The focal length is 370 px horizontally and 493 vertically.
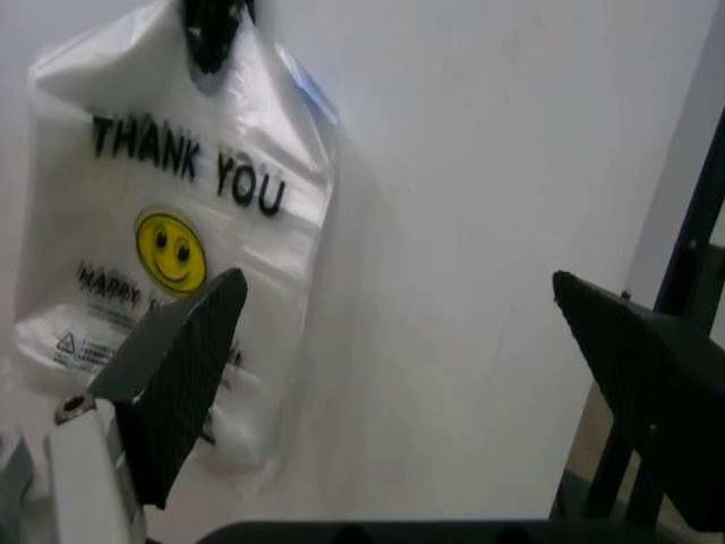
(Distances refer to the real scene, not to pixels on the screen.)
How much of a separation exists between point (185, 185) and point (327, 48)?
0.196 m

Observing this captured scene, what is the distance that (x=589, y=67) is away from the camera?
398mm

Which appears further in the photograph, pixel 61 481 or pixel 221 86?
pixel 221 86

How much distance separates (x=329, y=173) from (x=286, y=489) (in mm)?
313

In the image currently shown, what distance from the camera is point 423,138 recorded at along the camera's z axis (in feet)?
1.362

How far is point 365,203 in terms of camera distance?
428 millimetres

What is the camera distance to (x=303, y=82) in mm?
374

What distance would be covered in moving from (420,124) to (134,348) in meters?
0.379

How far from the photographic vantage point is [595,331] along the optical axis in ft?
0.342

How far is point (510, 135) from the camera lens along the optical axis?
0.410 meters

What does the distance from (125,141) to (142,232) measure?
79 millimetres

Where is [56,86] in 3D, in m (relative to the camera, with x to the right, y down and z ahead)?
(-0.287, -0.135, 0.345)

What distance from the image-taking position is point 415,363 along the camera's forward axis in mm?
451

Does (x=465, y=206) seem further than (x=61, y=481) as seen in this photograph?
Yes

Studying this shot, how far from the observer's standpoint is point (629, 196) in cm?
41.5

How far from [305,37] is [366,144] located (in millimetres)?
110

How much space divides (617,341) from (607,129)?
398 millimetres

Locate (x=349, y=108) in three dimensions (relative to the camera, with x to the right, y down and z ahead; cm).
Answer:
(-1.1, -14.1, 41.4)

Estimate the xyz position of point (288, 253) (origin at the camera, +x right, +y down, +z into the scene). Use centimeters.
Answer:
(-7.3, -1.8, 38.1)

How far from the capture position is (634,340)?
90 millimetres
